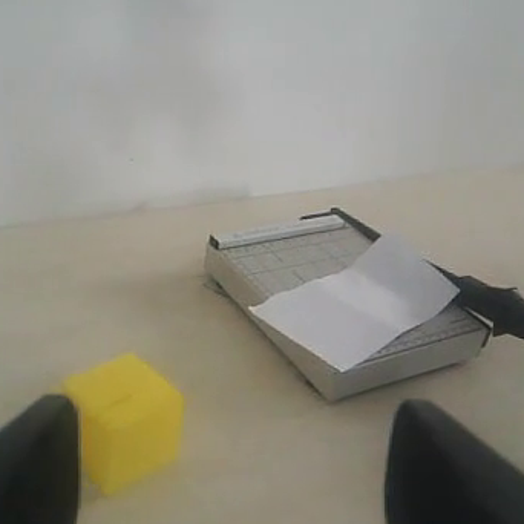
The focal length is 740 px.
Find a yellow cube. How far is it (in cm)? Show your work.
Location: (131, 411)
Edges: (105, 364), (149, 472)
Apparent span = √((149 − 105)² + (472 − 364)²) = 117 px
Real span ≈ 8.3 cm
Distance = focal length × real span / apparent span = 740 × 8.3 / 117 = 52.5 cm
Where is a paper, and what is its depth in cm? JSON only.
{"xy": [348, 313], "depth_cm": 67.1}
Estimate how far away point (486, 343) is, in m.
0.73
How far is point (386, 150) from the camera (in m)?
1.01
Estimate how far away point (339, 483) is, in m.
0.55
